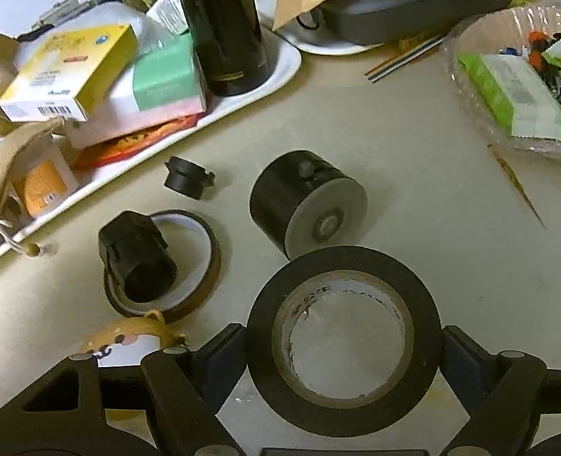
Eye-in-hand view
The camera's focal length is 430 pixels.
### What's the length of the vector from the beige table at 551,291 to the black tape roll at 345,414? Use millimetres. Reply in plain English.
distance from the beige table at 551,291 to the black tape roll at 345,414 is roughly 163 millimetres

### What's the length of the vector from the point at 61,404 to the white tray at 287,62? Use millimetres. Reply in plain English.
distance from the point at 61,404 to the white tray at 287,62 is roughly 375 millimetres

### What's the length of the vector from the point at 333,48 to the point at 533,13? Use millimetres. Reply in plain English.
distance from the point at 333,48 to the point at 533,13 is roughly 214 millimetres

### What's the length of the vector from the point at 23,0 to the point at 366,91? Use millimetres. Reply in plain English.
distance from the point at 23,0 to the point at 366,91 is roughly 866 millimetres

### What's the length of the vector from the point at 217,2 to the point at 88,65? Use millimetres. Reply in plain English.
distance from the point at 217,2 to the point at 88,65 is roughly 120 millimetres

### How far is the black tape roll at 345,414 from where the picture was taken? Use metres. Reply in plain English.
The black tape roll at 345,414 lies at roughly 0.119 metres from the camera.

